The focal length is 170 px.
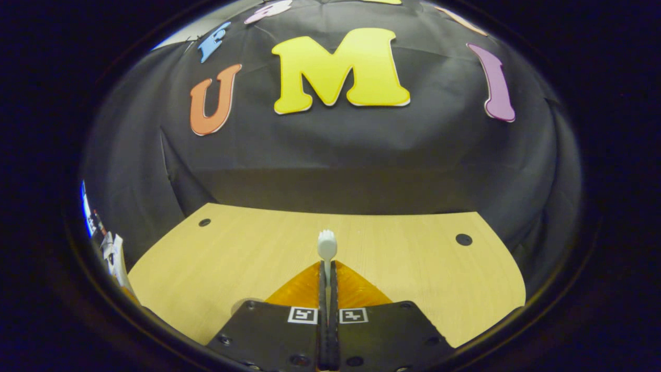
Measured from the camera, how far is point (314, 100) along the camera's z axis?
0.36 meters

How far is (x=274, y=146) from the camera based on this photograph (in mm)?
433

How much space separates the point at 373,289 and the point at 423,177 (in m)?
0.38

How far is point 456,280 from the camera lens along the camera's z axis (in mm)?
212

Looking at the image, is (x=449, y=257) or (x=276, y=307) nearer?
(x=276, y=307)

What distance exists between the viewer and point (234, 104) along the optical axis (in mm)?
400

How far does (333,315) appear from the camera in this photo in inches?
2.41

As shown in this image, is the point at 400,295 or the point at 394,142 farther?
the point at 394,142

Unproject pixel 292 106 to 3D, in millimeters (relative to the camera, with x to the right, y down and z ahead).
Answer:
(-99, -235, 381)

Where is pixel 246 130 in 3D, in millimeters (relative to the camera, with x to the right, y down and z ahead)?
(-249, -191, 428)

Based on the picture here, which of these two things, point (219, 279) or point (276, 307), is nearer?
point (276, 307)

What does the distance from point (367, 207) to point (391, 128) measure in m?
0.25

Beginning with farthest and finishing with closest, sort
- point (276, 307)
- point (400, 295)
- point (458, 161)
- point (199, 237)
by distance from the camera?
point (199, 237), point (458, 161), point (400, 295), point (276, 307)

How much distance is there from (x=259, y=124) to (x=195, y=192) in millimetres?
515

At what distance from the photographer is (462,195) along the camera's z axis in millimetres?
379

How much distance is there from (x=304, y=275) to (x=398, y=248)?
305mm

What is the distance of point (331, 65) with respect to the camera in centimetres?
31.4

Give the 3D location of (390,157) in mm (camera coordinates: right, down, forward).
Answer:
(144, -77, 376)

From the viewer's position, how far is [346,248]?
14.23 inches

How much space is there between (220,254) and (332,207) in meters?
0.35

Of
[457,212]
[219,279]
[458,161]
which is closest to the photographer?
[219,279]

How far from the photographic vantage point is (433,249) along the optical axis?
1.029ft

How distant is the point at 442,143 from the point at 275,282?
1.673 ft
